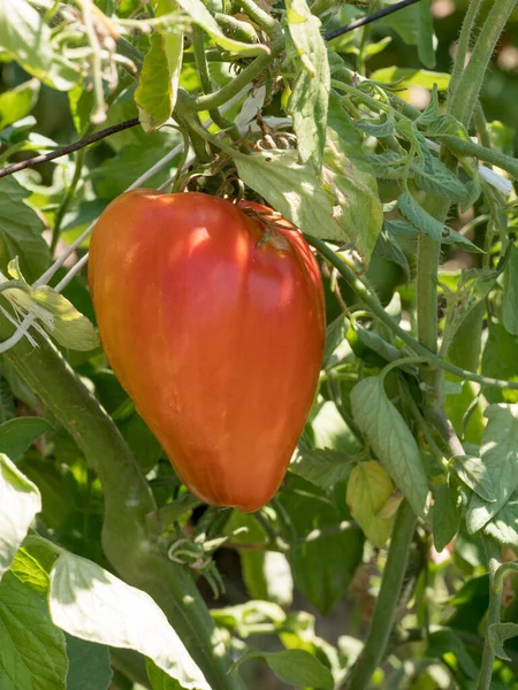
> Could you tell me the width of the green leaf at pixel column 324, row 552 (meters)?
Around 0.037m.
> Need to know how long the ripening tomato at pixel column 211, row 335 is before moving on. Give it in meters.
Around 0.112m.
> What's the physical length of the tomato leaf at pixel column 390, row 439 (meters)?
Around 0.053m.
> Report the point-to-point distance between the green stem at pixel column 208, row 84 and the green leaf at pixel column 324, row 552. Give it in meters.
Around 0.304m.
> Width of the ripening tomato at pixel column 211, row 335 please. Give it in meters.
Around 0.076m.
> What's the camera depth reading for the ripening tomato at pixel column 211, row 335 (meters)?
Around 0.544m.
